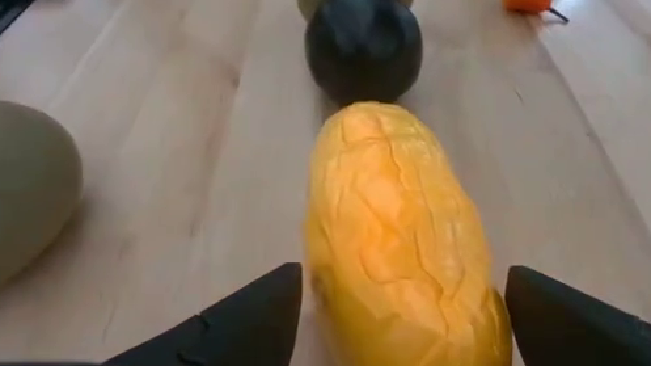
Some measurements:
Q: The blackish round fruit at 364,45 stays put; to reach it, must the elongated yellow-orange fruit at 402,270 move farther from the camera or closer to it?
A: farther
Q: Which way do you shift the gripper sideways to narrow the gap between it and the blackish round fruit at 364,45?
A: left
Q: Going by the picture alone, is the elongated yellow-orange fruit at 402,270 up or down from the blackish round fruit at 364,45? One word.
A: down
